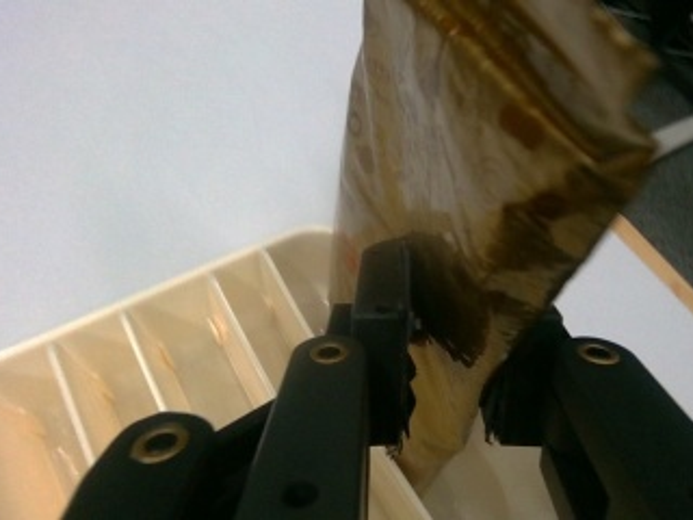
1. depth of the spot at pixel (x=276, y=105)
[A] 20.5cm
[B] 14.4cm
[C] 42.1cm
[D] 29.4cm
D
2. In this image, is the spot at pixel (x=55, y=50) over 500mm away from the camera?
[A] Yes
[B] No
B
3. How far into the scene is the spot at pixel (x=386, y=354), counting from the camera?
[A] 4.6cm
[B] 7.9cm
B
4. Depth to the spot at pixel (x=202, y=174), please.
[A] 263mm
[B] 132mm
A
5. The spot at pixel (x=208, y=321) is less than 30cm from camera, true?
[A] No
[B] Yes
B
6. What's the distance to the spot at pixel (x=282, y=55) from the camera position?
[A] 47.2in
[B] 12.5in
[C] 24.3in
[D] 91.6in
B
